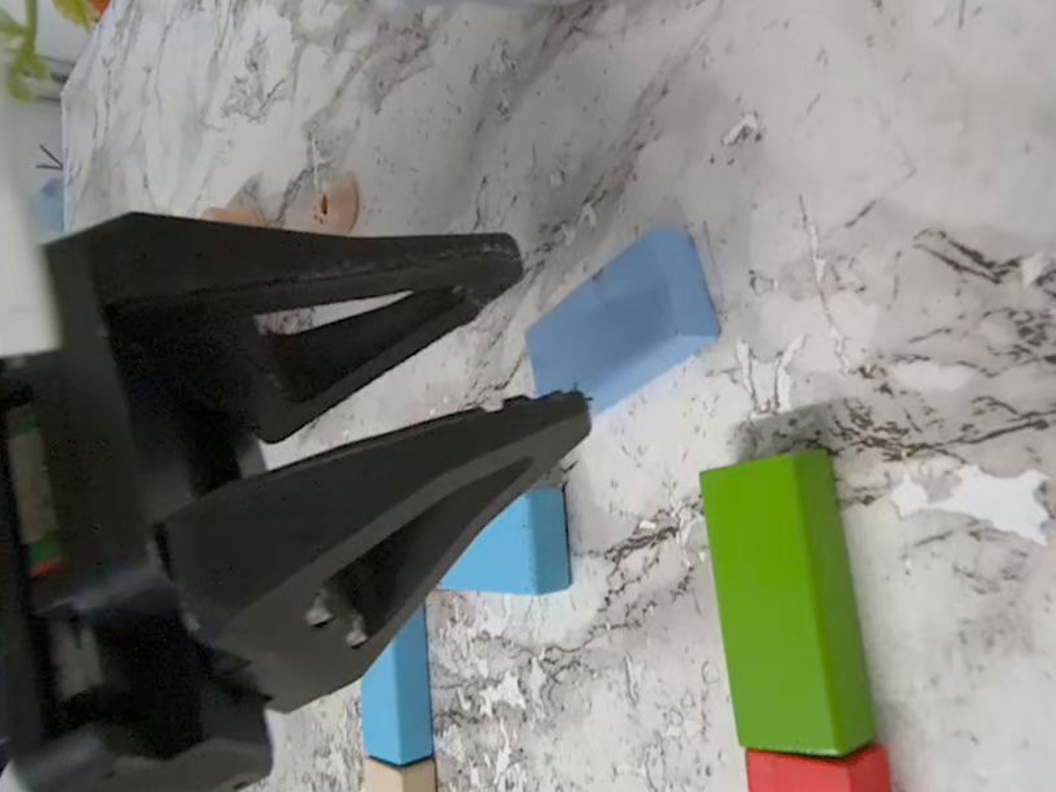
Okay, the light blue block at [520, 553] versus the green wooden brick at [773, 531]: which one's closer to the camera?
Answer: green wooden brick
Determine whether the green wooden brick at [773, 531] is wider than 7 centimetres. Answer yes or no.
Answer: no
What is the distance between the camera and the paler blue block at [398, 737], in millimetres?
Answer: 318
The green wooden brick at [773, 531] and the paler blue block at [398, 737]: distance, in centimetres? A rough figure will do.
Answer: 19
